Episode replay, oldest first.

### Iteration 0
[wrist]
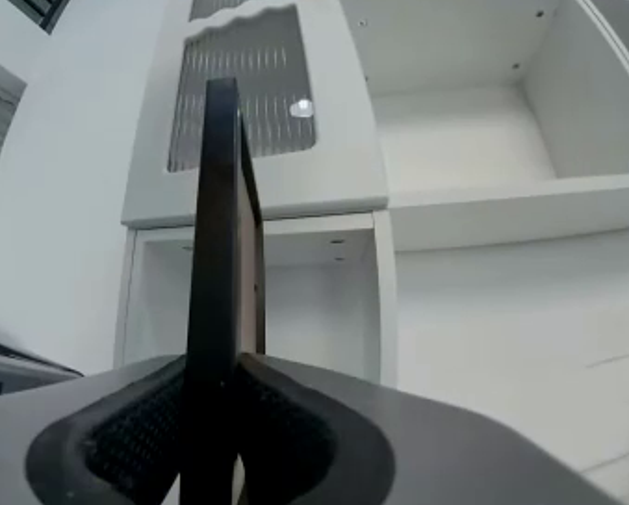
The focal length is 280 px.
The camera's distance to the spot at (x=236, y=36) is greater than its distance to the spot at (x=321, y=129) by 2.0 inches.
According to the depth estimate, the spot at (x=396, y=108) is 21.7 inches from the camera.

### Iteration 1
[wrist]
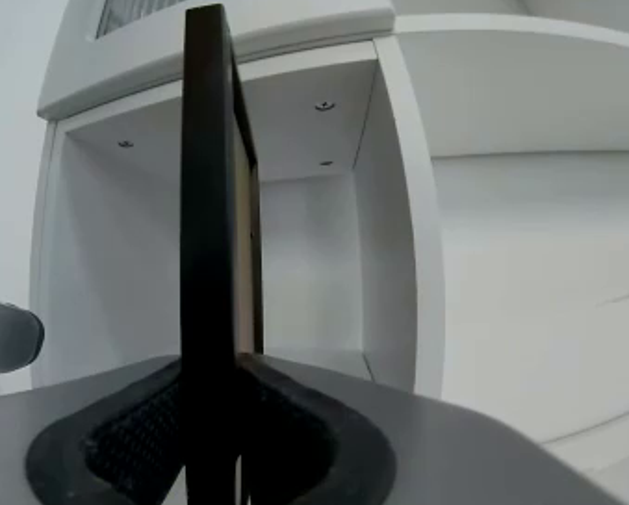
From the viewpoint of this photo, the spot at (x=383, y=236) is 9.0 inches away.
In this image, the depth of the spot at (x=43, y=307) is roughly 6.1 inches.
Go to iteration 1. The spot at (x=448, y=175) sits 15.7 inches from the camera.
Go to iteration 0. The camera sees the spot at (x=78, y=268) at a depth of 23.4 inches.
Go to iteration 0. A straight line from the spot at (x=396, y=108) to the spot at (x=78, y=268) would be 35.1 inches long.
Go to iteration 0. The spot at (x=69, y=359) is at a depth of 21.4 inches.
